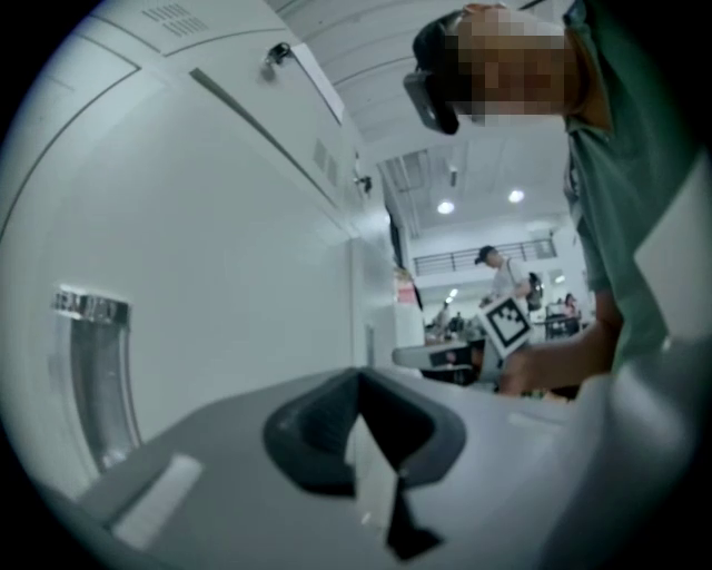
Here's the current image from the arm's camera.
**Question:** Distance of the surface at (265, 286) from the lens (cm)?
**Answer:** I'd say 12.5cm.

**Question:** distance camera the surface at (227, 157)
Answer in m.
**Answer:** The surface at (227, 157) sits about 0.093m away.

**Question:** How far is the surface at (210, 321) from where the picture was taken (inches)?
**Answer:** It's roughly 3.3in from the lens.

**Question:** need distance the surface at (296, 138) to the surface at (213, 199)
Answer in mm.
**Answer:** roughly 144mm

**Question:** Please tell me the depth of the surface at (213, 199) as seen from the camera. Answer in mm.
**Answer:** Maybe 87mm.

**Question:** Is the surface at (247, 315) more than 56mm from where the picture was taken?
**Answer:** Yep.

